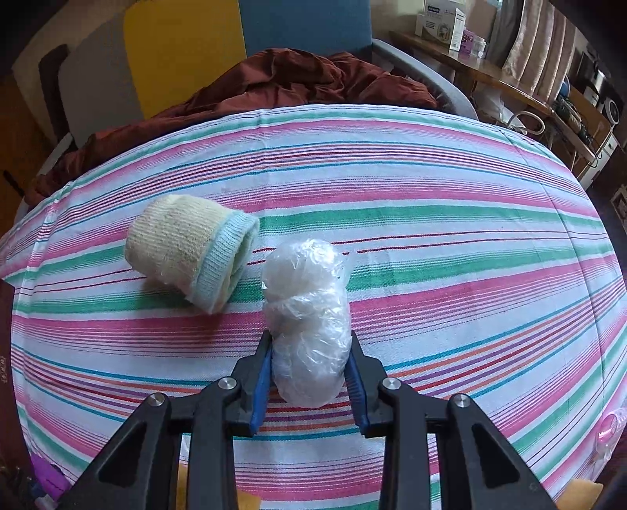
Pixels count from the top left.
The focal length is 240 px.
<question>How far off is the pale blue cuff at (219, 255) from whoever took this picture? Use meters. Reply in plain English.</question>
<answer>Close to 0.110 meters.</answer>
<question>Let me check the distance from the pale blue cuff at (219, 255) to the spot at (342, 473). Use meters. Reply in plain English.</question>
<answer>They're about 0.128 meters apart.</answer>
<question>is the camera less than 0.3 meters away from the spot at (218, 127)
True or false?</question>
<answer>true</answer>
<question>Say whether the spot at (342, 473) is located less than 0.2 meters from the camera that shot this. True or false?</question>
<answer>true</answer>
<question>Okay, how far behind the spot at (130, 288) does the spot at (421, 135) sit? Use meters. Reply in plain English.</question>
<answer>It's 0.060 meters farther away.</answer>
